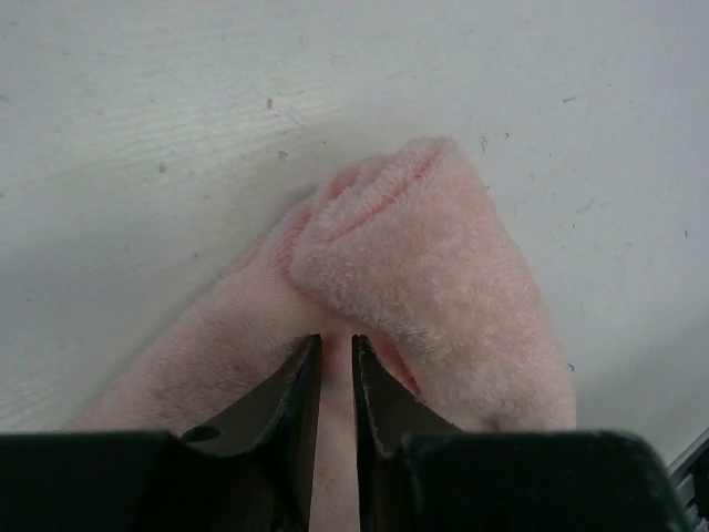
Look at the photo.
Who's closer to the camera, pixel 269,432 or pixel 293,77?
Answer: Pixel 269,432
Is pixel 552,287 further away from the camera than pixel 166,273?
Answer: Yes
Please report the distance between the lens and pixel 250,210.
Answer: About 0.157 m
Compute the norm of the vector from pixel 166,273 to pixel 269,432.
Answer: About 0.094 m
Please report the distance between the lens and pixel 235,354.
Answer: About 0.144 m
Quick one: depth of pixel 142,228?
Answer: About 0.141 m
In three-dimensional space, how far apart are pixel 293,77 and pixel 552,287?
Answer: About 0.170 m
